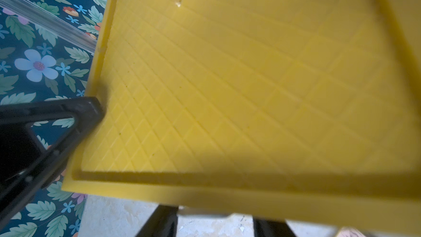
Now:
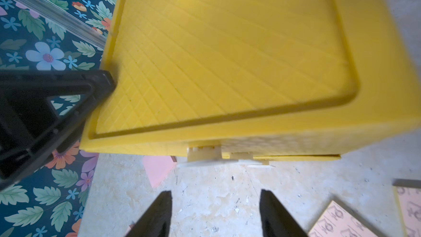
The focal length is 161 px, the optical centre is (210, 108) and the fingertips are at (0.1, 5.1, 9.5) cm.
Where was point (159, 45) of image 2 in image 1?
[153, 68]
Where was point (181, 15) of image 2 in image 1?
[179, 31]
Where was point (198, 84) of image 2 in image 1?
[202, 125]
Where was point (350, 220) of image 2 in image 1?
out of view
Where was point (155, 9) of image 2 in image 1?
[148, 22]
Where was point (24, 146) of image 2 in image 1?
out of view
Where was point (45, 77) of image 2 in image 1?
[15, 113]
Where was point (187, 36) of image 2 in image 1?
[186, 59]
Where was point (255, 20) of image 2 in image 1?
[274, 46]
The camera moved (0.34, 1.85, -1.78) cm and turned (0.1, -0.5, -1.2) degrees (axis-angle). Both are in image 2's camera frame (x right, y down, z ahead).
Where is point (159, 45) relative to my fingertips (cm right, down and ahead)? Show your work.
In image 1: (153, 68)
Lens distortion: small, but non-square pixels can throw off triangulation
Depth by eye ≈ 11.2 cm
Right of the camera ≈ -3.6 cm
Down from the camera ≈ -4.1 cm
Offset = (right, down, depth) − fingertips = (-3.6, -4.1, 11.2) − (0.1, 5.1, 9.5) = (-3.7, -9.2, 1.7) cm
Between the fingers? no
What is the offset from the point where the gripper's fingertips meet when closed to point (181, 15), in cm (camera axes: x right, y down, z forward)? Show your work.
In image 1: (179, 31)
Lens distortion: small, but non-square pixels can throw off triangulation
Depth by eye ≈ 10.8 cm
Right of the camera ≈ -2.0 cm
Down from the camera ≈ -5.8 cm
Offset = (right, down, depth) − fingertips = (-2.0, -5.8, 10.8) − (0.1, 5.1, 9.5) = (-2.1, -10.9, 1.3) cm
Between the fingers? no
